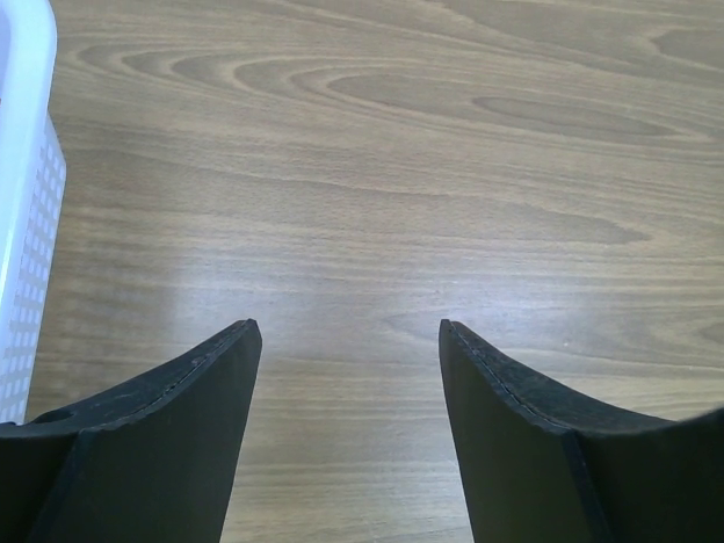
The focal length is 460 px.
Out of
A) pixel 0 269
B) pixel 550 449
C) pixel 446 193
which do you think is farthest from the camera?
pixel 446 193

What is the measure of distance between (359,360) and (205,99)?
0.177 meters

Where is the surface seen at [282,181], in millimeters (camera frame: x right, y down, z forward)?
(-47, -53, 268)

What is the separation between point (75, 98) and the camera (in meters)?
0.256

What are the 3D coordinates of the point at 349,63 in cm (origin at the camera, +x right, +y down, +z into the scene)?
(-0.8, -13.2, 28.9)

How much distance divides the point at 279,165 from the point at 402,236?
0.276 ft

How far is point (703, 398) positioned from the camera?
0.952 ft

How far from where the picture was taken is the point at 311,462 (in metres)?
0.244

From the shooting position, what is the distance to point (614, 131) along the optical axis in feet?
1.031

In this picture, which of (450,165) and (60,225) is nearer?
(60,225)

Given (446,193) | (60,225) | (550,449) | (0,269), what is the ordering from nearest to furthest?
(550,449) → (0,269) → (60,225) → (446,193)

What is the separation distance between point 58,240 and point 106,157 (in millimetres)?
52

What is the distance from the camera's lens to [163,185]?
256 millimetres

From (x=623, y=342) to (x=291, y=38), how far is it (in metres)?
0.286

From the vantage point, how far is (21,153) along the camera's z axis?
147 millimetres

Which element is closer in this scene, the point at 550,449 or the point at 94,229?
the point at 550,449

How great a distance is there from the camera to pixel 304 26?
288 mm

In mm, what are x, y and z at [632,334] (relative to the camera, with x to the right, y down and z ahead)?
(176, 41, 290)

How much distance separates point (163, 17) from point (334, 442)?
26.8 centimetres

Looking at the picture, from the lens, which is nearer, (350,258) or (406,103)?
(350,258)

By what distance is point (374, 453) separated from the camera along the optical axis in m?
0.251

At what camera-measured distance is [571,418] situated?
0.225 feet

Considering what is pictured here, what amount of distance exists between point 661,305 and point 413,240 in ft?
0.573
